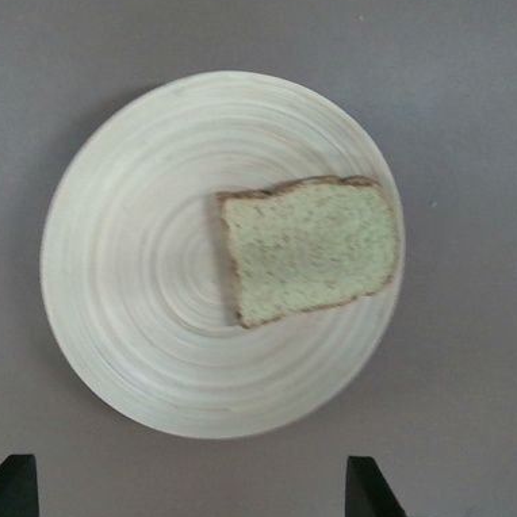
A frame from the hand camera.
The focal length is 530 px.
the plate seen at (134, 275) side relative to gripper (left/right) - Left.
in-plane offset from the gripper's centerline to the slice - 82 millimeters to the right, 76 millimeters up.
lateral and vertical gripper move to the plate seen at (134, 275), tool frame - 63 millimeters to the left, 50 millimeters up.
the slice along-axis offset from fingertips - 281 millimeters.
